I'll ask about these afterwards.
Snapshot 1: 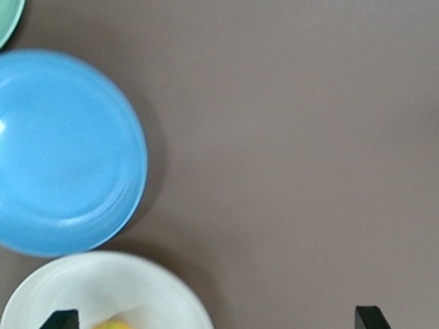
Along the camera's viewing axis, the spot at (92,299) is 0.507 meters out.
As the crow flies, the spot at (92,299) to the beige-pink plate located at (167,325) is 0.085 meters.
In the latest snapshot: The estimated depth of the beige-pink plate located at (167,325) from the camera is 0.508 meters.
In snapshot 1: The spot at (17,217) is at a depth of 0.476 meters.
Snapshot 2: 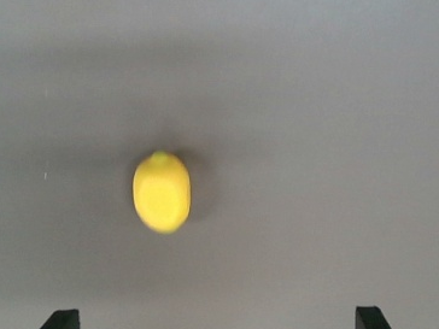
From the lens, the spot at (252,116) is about 0.522 meters away.
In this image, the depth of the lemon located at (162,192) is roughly 0.493 meters.
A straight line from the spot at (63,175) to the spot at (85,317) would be 0.195 meters long.
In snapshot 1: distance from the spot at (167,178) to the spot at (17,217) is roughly 0.152 meters
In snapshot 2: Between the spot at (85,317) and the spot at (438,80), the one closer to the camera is the spot at (438,80).
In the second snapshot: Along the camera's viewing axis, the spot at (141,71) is 0.512 meters out.
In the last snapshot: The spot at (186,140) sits 0.535 meters from the camera.
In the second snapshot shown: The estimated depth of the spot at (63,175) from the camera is 0.556 meters.
